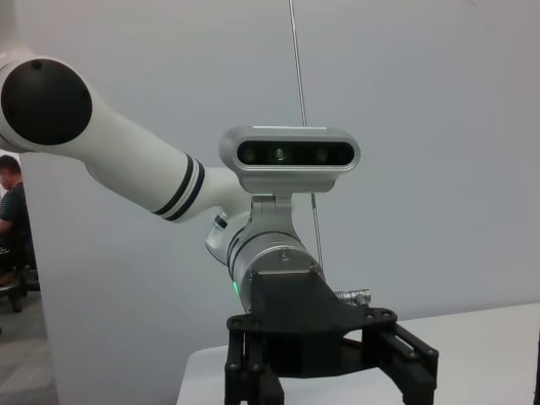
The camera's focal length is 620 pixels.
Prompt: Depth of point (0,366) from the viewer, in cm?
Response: 332.9 centimeters

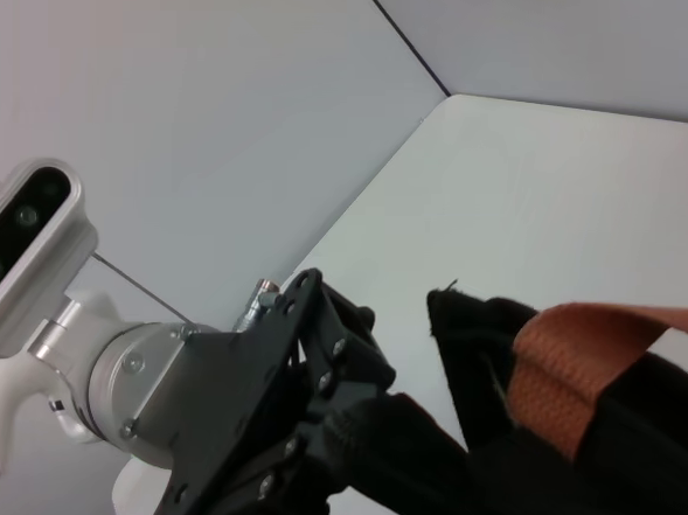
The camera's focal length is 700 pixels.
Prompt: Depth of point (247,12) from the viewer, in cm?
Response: 73.0 centimeters

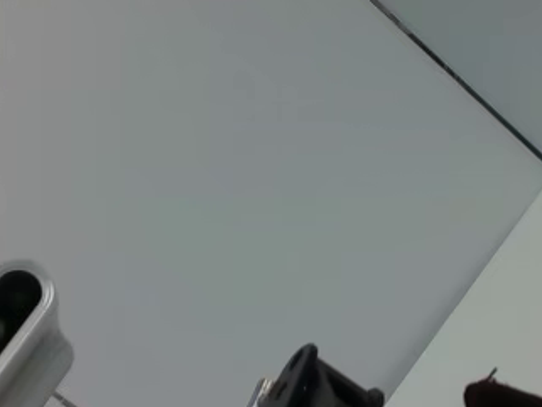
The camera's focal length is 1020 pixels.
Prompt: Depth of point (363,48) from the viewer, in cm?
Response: 84.8 centimeters

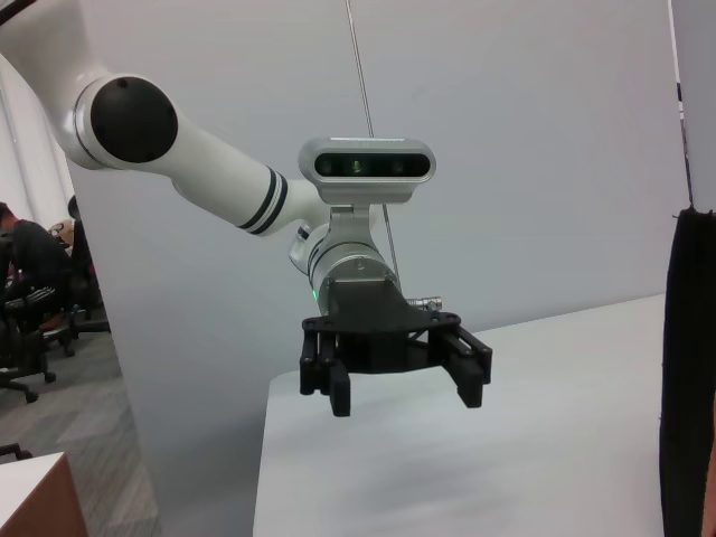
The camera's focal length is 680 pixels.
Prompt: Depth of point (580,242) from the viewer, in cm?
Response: 91.7 centimeters

